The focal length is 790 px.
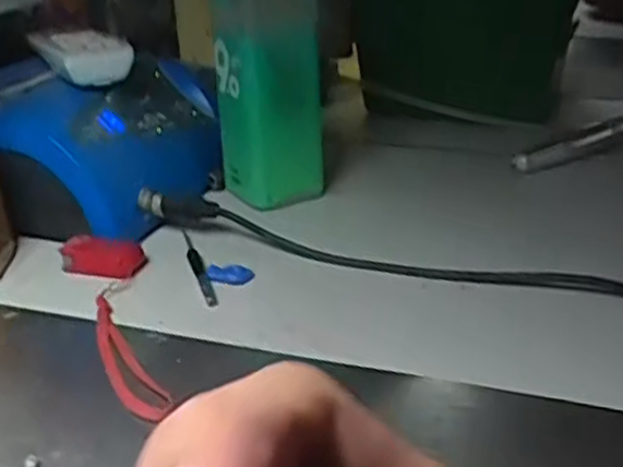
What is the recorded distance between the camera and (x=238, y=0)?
0.49 meters

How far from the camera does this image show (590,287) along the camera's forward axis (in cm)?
40.9

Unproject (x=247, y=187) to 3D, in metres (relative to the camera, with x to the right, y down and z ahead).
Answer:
(-0.044, -0.032, 0.538)

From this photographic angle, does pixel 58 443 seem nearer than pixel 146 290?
Yes

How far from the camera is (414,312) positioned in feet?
1.48

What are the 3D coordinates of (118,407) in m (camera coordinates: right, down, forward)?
(-0.082, 0.074, 0.336)

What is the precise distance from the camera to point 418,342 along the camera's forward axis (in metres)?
0.47

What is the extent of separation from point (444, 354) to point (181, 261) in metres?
0.17

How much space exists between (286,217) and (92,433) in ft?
0.80

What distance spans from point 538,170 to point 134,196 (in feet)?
0.93

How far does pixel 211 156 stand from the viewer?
0.56 metres

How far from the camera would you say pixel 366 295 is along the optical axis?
18.12 inches

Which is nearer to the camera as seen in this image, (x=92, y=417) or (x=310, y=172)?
(x=92, y=417)

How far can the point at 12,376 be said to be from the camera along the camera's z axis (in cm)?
36.8

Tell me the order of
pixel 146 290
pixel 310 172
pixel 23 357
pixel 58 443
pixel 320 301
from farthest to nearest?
1. pixel 310 172
2. pixel 320 301
3. pixel 146 290
4. pixel 23 357
5. pixel 58 443

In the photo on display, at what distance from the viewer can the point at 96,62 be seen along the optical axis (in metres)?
0.51

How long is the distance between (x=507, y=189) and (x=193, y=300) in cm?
28.3

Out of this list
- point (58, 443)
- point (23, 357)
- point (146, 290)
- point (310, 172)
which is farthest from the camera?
point (310, 172)

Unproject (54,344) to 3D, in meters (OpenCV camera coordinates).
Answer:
(-0.129, 0.055, 0.396)

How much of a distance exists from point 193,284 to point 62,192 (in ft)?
0.35

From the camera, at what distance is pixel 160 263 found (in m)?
0.47

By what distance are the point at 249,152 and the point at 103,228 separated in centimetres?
11.3

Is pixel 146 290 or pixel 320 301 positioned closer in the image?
pixel 146 290
